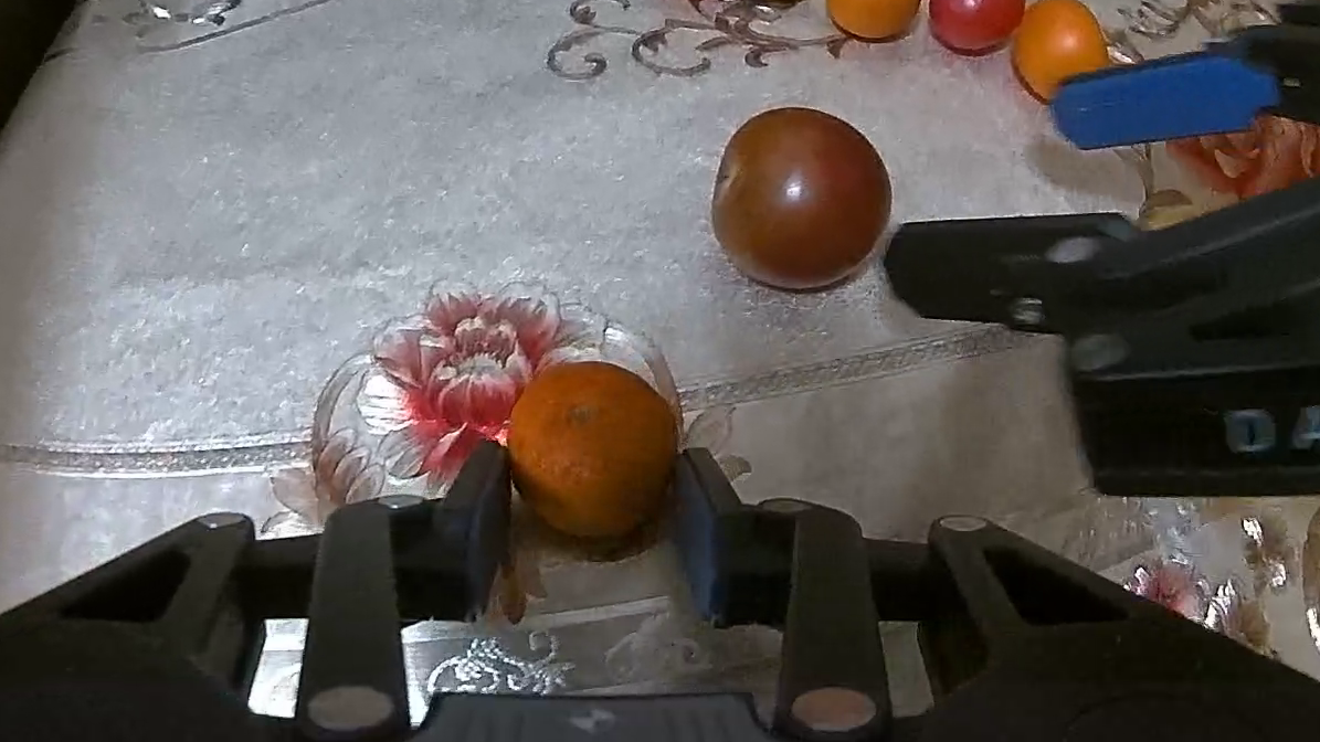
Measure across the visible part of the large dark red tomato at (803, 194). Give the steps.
True size ≈ 4.1 cm
Edges: (783, 289), (821, 111)
Apparent size = √((821 - 783)² + (289 - 111)²) = 182 px
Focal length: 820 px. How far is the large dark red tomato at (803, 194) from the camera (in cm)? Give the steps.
Distance from the camera = focal length · true size / apparent size = 820 · 4.1 / 182 = 18.5 cm
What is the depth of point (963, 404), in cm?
17.7
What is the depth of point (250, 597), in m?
0.088
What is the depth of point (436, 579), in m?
0.100
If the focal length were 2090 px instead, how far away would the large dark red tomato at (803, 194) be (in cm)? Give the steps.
Distance from the camera = focal length · true size / apparent size = 2090 · 4.1 / 182 = 47.1 cm
